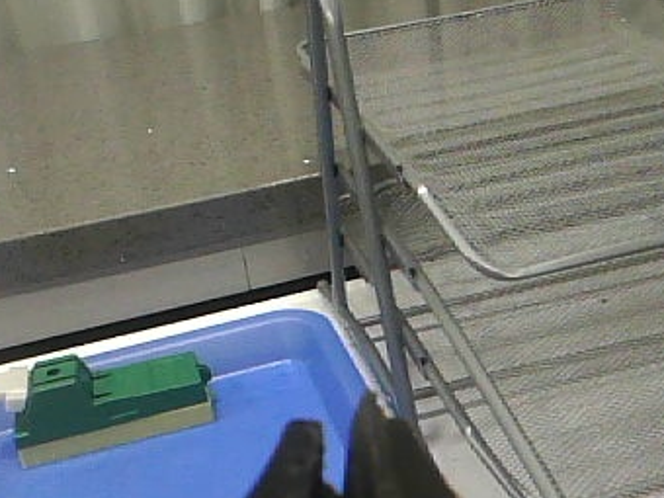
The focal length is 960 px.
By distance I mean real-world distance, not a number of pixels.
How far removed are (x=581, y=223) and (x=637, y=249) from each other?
0.113 ft

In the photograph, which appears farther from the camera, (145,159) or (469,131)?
(145,159)

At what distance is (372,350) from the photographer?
62.7 cm

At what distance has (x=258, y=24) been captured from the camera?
1239mm

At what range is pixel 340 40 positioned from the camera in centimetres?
51.0

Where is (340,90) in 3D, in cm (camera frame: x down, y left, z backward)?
(-8.4, -0.5, -51.2)

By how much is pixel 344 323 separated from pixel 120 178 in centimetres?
23.0

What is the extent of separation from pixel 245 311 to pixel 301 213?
8.7 centimetres

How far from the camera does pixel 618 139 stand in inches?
21.43

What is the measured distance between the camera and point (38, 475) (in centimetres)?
58.3

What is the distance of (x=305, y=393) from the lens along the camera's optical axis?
2.044ft

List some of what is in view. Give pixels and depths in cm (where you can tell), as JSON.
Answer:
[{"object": "green block", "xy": [118, 401], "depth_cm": 58.9}, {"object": "silver wire rack", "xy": [327, 137]}]

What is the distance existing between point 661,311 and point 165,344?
333 mm

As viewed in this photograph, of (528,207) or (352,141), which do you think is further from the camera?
(352,141)

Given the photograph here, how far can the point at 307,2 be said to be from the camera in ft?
1.764

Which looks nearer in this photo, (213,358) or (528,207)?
(528,207)

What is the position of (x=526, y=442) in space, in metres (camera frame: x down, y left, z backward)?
(0.077, -0.077, -0.378)

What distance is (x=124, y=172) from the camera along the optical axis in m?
0.782
